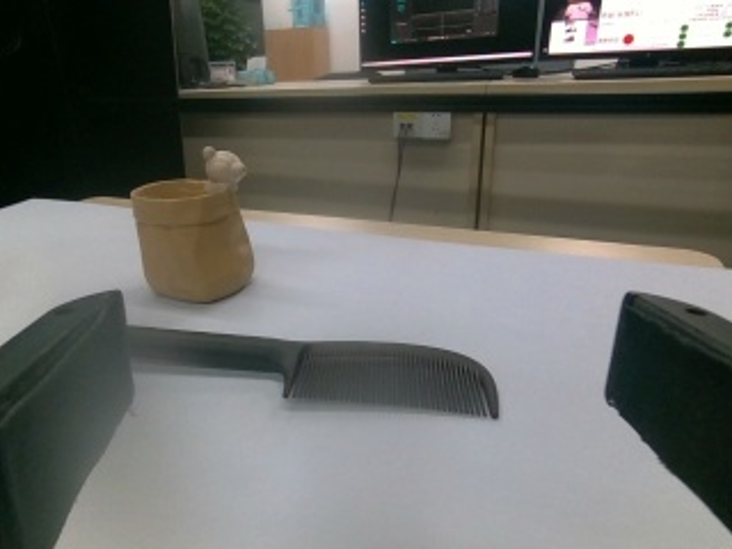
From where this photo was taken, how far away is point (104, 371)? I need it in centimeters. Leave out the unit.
7.7
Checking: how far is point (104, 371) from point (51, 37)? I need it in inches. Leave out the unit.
66.5
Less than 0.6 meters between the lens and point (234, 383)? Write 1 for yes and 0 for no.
1
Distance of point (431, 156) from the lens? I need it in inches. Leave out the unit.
60.1
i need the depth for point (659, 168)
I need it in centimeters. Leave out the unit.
133.2
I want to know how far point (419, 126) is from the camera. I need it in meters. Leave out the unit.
1.479
